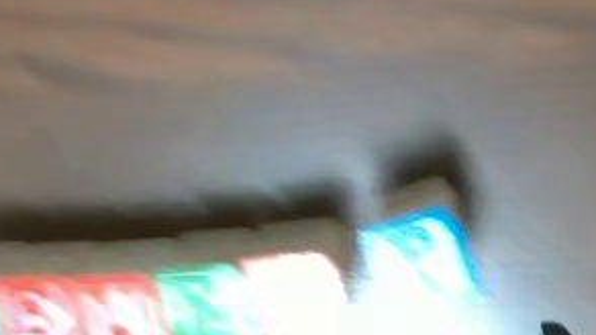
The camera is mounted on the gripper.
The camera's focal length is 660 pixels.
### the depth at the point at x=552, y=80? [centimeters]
22.0 cm.

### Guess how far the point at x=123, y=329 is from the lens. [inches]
9.7 in.

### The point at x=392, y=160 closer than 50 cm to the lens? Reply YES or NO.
YES.

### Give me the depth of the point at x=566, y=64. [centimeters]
21.7 cm.

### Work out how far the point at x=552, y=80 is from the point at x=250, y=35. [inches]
4.2 in.

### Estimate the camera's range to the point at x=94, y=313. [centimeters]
24.7 cm.

